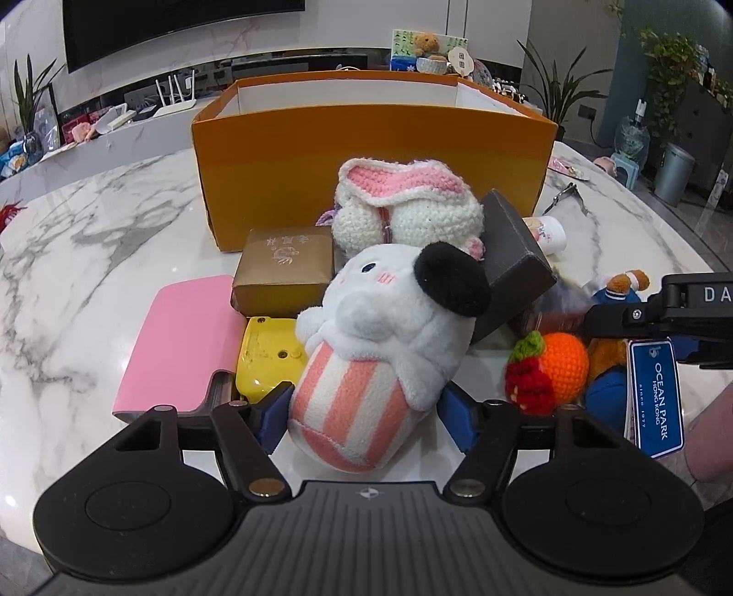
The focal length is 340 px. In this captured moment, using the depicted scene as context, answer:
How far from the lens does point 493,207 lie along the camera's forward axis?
0.193 m

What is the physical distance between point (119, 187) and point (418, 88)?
1.455 feet

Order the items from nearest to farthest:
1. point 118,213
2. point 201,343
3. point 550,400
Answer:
1. point 550,400
2. point 201,343
3. point 118,213

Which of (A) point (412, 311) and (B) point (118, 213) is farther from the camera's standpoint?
(B) point (118, 213)

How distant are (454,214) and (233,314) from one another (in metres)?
0.138

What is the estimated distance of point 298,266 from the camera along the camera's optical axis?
191mm

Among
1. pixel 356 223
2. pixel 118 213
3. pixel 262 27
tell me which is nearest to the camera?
pixel 356 223

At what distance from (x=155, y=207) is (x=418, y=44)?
1520 millimetres

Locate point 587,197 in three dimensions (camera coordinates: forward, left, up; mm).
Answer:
(400, -316, 156)

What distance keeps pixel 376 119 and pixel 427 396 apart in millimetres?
185

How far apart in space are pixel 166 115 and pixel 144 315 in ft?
4.596

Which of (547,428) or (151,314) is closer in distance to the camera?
(547,428)

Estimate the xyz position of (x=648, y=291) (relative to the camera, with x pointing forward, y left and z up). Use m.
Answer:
(0.261, -0.285, 0.014)

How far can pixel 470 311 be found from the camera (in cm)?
12.9

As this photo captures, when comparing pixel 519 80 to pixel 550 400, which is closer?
pixel 550 400

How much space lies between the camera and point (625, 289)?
16.5 cm

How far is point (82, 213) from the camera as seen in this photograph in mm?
335

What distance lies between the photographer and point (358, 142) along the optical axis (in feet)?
0.728

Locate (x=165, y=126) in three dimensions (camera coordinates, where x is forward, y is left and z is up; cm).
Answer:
(113.9, 87.6, 77.7)

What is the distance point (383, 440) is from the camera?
12.1cm

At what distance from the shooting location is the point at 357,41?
49.89 inches

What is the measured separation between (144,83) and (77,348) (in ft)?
5.646

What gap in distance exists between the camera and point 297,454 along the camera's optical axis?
0.512 ft
